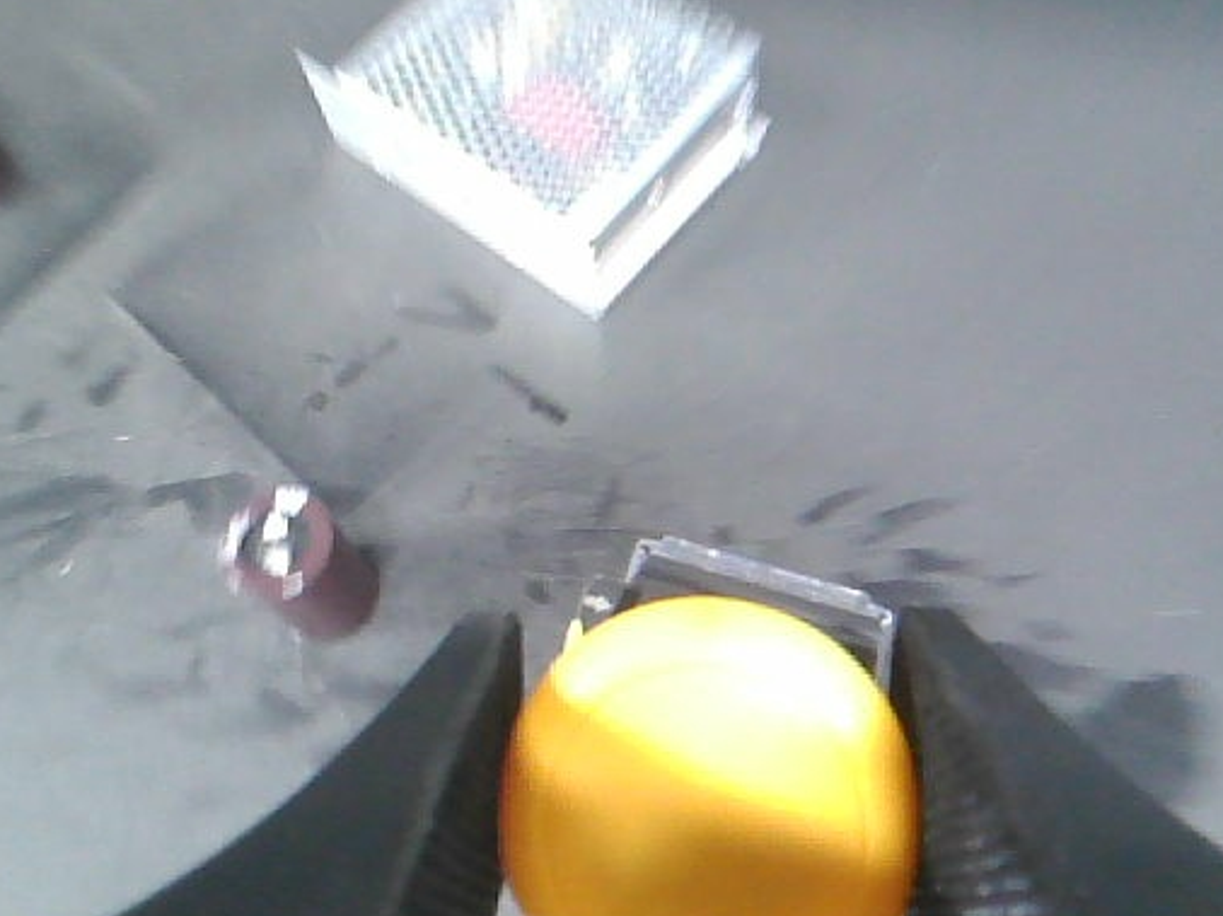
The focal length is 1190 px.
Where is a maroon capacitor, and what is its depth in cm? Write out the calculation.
Pixel: (286, 557)
Edge pixels: (268, 600), (338, 530)
Span in the image = √((338 − 268)² + (600 − 530)²) = 99 px
Real span ≈ 2.5 cm
Depth = focal length × real span ÷ span in the image = 1190 × 2.5 ÷ 99 = 30.1 cm
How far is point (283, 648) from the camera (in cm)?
35.9
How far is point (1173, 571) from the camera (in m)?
0.373
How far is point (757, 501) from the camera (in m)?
0.383
